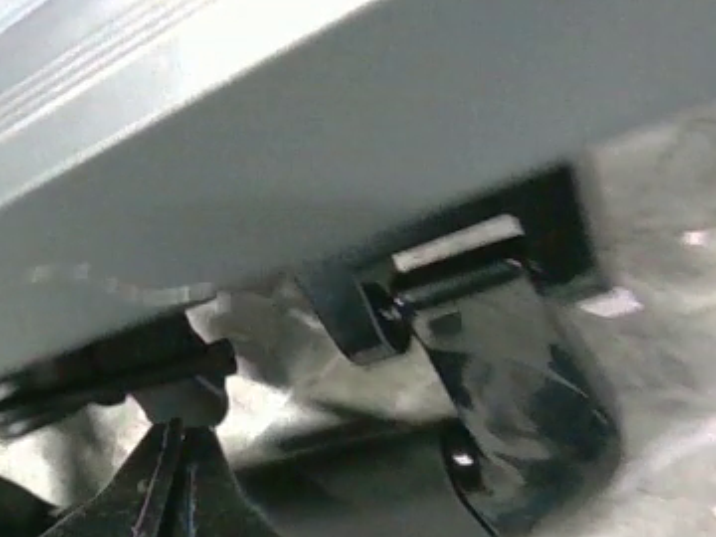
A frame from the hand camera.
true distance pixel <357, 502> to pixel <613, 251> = 2.2 in
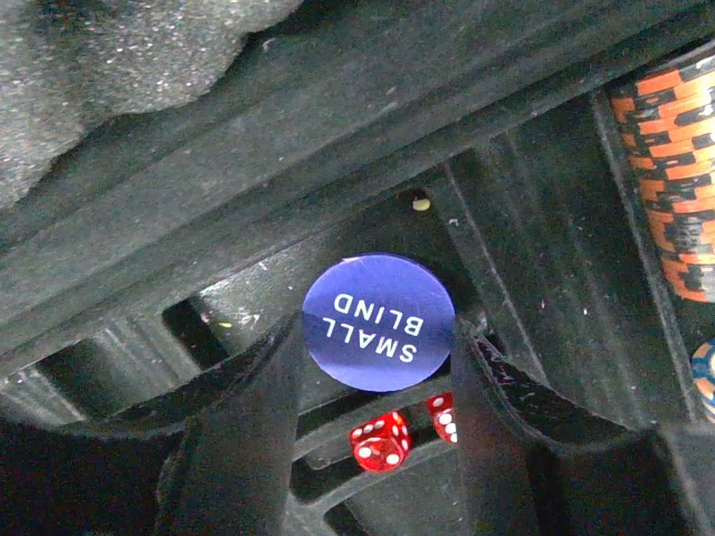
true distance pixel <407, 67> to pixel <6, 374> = 5.8 in
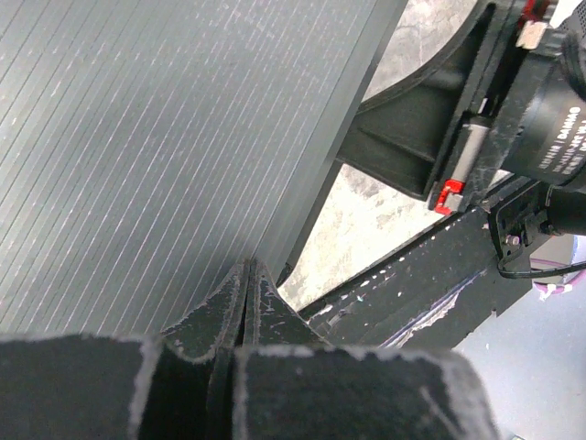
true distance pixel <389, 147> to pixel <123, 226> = 6.2 in
